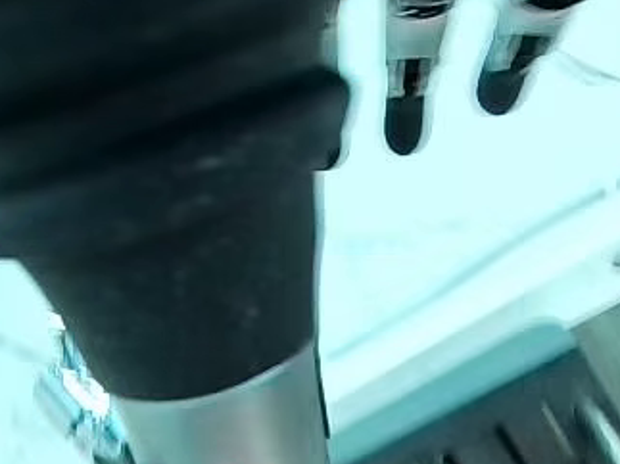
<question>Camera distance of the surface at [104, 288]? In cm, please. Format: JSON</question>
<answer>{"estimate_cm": 6.0}</answer>
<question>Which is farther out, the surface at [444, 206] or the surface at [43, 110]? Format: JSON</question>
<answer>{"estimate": "surface at [444, 206]"}</answer>
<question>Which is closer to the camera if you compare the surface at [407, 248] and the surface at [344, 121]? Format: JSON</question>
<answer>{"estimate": "surface at [344, 121]"}</answer>
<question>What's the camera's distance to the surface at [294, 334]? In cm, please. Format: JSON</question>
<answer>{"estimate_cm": 6.9}</answer>
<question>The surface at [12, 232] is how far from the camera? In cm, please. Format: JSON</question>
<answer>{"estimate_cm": 5.3}</answer>
